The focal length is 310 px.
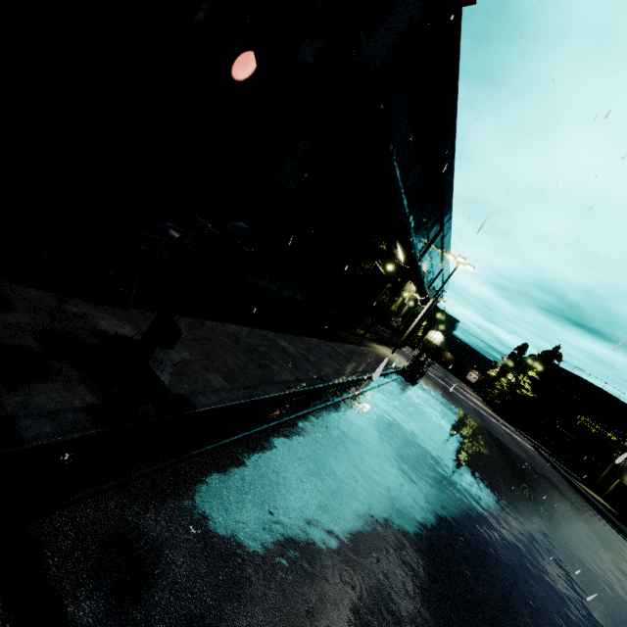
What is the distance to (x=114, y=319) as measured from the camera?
14.6 ft

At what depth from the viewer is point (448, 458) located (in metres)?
9.93

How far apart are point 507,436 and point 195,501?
34.9 meters

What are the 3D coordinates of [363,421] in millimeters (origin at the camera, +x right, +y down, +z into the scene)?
(1304, 2798, 8102)

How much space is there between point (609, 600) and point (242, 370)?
1065 centimetres

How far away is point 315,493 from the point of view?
14.0ft

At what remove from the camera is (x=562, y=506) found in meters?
15.2

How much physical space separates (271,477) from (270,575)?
3.98 feet

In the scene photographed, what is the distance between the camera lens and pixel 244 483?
11.9ft

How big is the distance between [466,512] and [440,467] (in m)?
1.69

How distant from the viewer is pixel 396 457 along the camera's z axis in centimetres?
732

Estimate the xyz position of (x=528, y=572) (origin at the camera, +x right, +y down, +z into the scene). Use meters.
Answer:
(4.27, 5.14, 6.22)

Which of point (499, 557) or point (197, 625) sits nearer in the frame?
point (197, 625)

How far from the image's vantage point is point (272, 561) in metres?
2.97

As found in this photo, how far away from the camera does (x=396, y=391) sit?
48.3 ft

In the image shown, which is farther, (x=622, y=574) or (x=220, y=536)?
(x=622, y=574)

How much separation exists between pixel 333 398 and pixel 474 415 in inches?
980

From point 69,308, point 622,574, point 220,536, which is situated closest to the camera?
point 220,536

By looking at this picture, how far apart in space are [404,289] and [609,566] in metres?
18.8

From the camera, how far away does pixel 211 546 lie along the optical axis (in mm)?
2734

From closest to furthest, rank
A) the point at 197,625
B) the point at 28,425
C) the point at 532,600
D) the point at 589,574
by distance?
the point at 197,625, the point at 28,425, the point at 532,600, the point at 589,574

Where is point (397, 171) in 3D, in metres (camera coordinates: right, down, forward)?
(2.57, -4.34, 9.62)

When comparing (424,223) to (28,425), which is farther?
(424,223)
